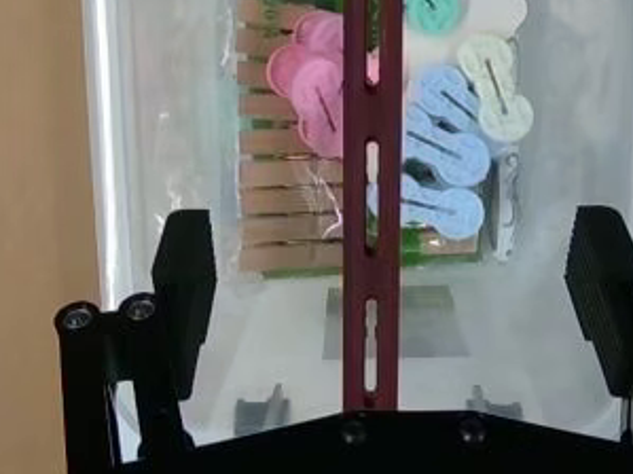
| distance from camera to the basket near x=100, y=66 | 10.7 in. |
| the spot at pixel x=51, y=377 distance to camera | 20.6 in. |
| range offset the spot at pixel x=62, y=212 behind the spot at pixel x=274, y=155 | 4.0 in. |
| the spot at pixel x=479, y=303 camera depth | 16.1 in. |
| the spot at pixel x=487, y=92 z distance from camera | 14.8 in. |
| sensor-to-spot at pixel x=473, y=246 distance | 16.5 in. |
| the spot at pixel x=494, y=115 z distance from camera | 14.8 in. |
